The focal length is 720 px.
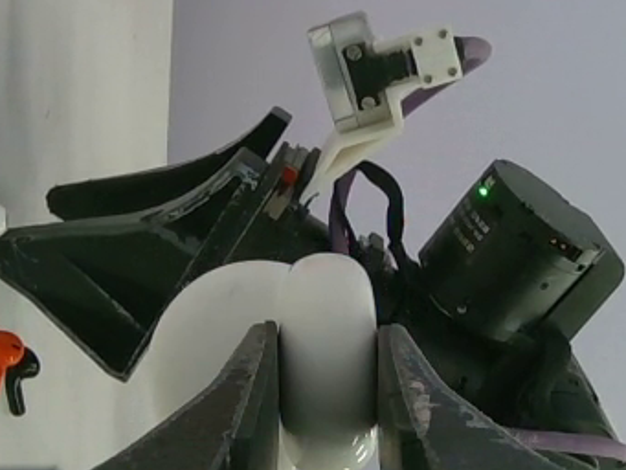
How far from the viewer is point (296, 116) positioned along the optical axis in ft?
2.706

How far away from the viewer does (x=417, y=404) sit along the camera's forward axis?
0.319ft

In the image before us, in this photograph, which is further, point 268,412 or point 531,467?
point 268,412

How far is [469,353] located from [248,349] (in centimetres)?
19.1

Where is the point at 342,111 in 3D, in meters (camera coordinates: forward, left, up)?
(0.270, -0.011, 0.047)

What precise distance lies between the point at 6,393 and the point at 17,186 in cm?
9.4

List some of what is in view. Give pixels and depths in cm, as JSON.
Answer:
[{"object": "white case", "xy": [329, 289], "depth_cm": 14.0}]

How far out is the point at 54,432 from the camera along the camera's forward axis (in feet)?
1.323

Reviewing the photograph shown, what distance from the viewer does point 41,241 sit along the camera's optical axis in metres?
0.279

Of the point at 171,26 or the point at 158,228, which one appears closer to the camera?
the point at 158,228

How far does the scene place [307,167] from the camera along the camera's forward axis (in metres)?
0.284

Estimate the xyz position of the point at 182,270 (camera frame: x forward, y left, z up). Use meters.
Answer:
(0.274, 0.049, -0.014)

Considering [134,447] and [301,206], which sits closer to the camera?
[134,447]

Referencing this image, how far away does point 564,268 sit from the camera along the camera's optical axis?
271 millimetres

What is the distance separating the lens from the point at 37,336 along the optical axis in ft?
1.206

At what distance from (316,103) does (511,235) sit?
581 millimetres

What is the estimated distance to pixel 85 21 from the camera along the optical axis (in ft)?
1.415

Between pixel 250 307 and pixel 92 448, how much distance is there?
390 mm
